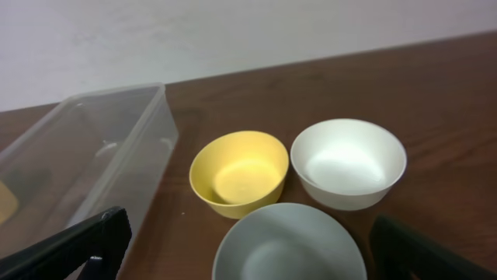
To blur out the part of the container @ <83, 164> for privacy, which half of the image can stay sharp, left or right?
right

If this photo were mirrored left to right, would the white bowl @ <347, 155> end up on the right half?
no

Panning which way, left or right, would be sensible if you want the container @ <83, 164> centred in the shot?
left

